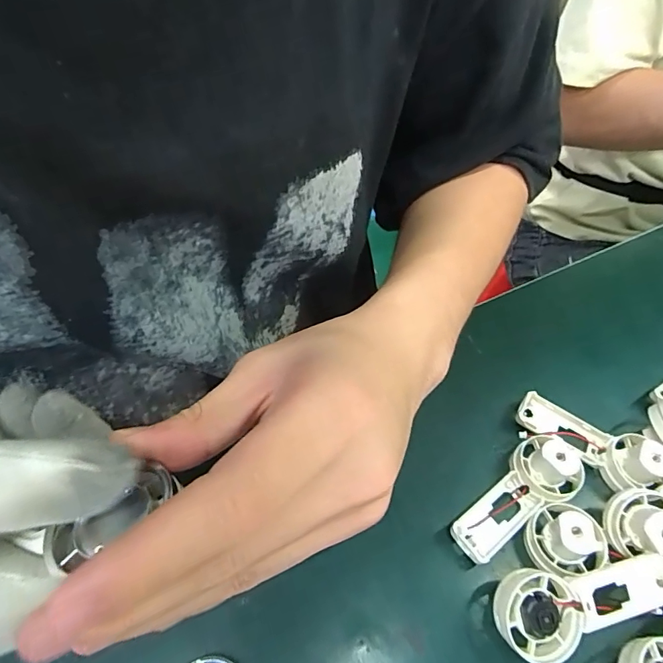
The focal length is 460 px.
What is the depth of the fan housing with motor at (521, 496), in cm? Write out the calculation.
Opposite edges: (571, 445), (463, 553)
True size ≈ 8.7 cm
Size in pixels = sqrt((571 - 463)^2 + (553 - 445)^2) = 153 px
Depth = focal length * true size / size in pixels = 460 * 8.7 / 153 = 26.2 cm
